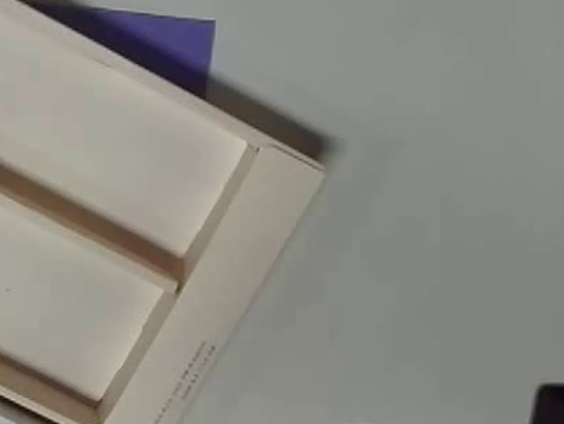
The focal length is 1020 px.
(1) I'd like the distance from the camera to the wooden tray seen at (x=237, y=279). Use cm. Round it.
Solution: Roughly 53 cm.
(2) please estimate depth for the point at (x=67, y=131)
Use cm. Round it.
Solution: It's 51 cm away.
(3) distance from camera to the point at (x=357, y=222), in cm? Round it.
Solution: Close to 56 cm.
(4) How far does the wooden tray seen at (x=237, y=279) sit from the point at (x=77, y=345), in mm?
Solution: Around 94 mm.
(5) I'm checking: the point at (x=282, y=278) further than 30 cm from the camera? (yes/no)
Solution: Yes
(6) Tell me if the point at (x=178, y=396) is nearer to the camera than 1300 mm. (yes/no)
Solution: Yes
